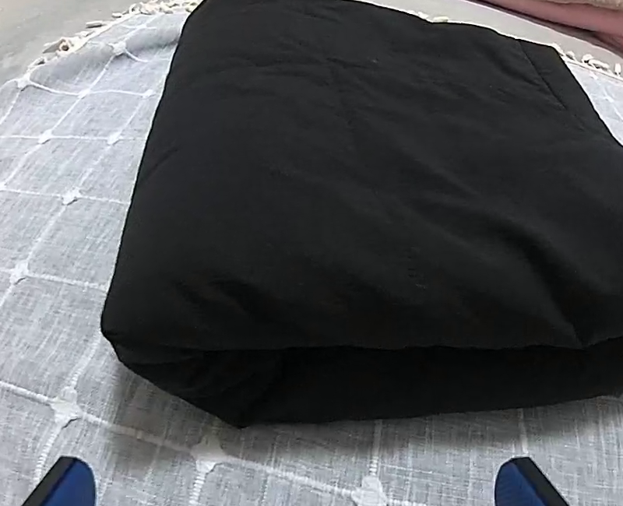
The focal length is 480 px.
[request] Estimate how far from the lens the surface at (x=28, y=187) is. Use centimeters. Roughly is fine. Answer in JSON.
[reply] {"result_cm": 26}
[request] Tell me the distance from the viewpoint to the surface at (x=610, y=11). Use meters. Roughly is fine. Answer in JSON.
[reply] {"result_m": 0.61}
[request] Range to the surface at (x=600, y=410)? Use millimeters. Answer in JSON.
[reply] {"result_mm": 196}
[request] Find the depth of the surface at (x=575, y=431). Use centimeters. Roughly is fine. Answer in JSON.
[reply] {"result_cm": 19}
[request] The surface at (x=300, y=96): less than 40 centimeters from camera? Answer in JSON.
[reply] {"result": true}
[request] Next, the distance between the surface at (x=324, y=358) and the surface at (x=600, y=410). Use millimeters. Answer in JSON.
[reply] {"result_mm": 145}
